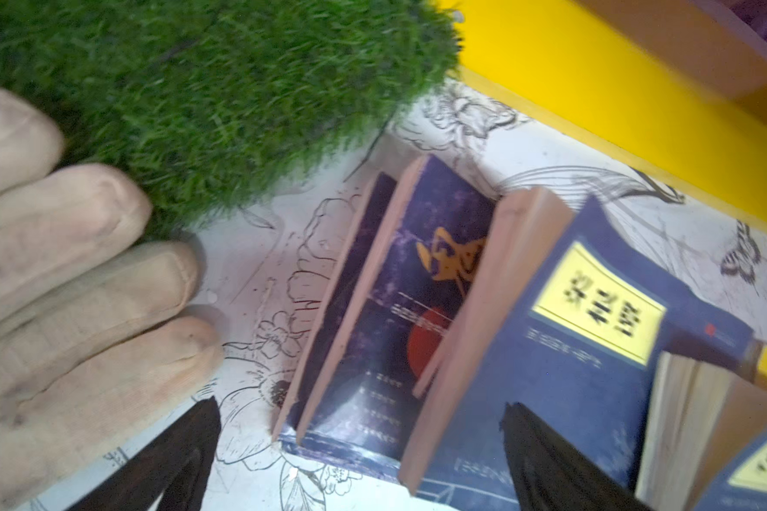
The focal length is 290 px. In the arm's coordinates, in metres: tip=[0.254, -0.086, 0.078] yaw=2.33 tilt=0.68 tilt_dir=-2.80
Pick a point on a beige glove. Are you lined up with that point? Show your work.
Beige glove: at (59, 395)
Spot straight below the gripper: (327, 384)
Offset right in the image ≈ -0.107 m
Offset up in the image ≈ 0.001 m
Image right, in the arm's axes = (cos(yaw), sin(yaw)) = (cos(2.33), sin(2.33)) = (-0.688, 0.725)
Image up, in the arm's axes = (-sin(yaw), cos(yaw)) = (-0.725, -0.688)
Move = offset right * image right + offset up * image up = -0.107 * (-0.688, 0.725) + 0.001 * (-0.725, -0.688) = (0.073, -0.078) m
Target = tip + move = (0.254, -0.086) + (0.073, -0.078) = (0.327, -0.164) m
Distance to move = sqrt(0.073^2 + (-0.078)^2) = 0.107 m
Lined up (within 0.02 m)? 0.107 >= 0.02, so no
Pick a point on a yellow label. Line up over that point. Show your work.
Yellow label: at (587, 299)
Spot straight below the gripper: (327, 384)
Offset right in the image ≈ 0.109 m
Offset up in the image ≈ 0.035 m
Image right, in the arm's axes = (cos(yaw), sin(yaw)) = (cos(2.33), sin(2.33)) = (-0.688, 0.725)
Image up, in the arm's axes = (-sin(yaw), cos(yaw)) = (-0.725, -0.688)
Move = offset right * image right + offset up * image up = 0.109 * (-0.688, 0.725) + 0.035 * (-0.725, -0.688) = (-0.100, 0.055) m
Target = tip + move = (0.254, -0.086) + (-0.100, 0.055) = (0.154, -0.031) m
Distance to move = sqrt((-0.100)^2 + 0.055^2) = 0.114 m
Lined up before the move (within 0.02 m)? 0.114 >= 0.02, so no
